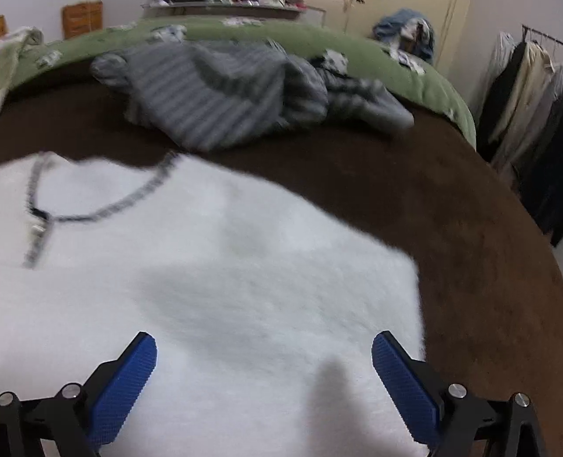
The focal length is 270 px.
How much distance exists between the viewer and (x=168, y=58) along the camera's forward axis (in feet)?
0.902

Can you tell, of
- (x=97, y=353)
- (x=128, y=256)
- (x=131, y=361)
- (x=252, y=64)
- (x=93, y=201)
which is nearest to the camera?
(x=131, y=361)

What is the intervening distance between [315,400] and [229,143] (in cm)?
25.5

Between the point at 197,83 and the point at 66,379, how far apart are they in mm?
322

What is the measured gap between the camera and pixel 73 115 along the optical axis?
34.0 centimetres

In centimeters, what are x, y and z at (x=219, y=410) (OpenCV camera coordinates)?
(-2.6, 8.0, 9.6)

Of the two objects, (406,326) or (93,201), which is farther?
(93,201)

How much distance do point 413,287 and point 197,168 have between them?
0.195 meters

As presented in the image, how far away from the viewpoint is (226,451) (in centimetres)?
8.2

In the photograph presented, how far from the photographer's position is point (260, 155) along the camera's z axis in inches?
11.33

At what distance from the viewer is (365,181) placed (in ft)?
0.939

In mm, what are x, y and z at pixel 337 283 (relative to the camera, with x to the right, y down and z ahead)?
(32, 31, 150)

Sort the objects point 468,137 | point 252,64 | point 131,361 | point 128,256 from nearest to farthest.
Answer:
1. point 131,361
2. point 128,256
3. point 252,64
4. point 468,137

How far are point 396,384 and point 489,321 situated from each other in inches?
6.49

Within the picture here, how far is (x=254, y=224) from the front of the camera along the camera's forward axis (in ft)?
0.606

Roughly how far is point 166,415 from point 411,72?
784 mm

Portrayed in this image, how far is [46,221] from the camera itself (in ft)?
0.501

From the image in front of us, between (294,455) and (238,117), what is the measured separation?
296mm

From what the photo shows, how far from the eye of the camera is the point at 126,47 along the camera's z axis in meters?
0.457

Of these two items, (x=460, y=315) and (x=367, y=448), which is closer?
(x=367, y=448)

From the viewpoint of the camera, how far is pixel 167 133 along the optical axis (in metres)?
0.272

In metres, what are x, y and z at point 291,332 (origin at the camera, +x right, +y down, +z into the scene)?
(0.005, 0.053, 0.131)

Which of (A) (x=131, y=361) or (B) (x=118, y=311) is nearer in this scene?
(A) (x=131, y=361)
